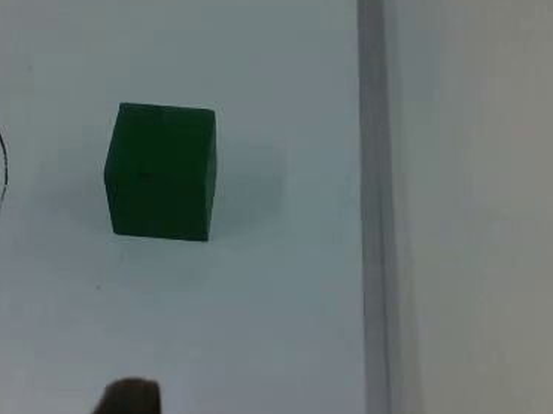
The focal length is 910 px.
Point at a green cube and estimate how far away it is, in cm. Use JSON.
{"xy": [163, 154], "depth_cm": 43.9}
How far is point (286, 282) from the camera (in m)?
0.451
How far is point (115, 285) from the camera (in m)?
0.454
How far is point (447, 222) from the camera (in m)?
0.474
